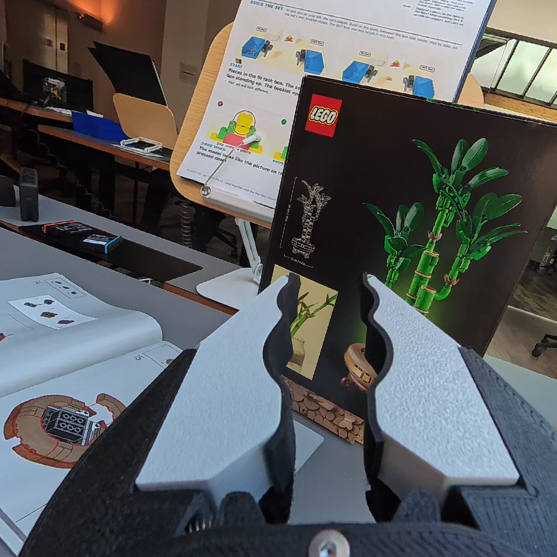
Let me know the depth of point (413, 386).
About 0.08 m.
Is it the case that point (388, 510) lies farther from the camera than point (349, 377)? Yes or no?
No.
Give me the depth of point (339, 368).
About 0.28 m.
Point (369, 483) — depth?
About 0.24 m.
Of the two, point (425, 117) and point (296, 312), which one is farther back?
Point (425, 117).
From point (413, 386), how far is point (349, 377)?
About 0.21 m.
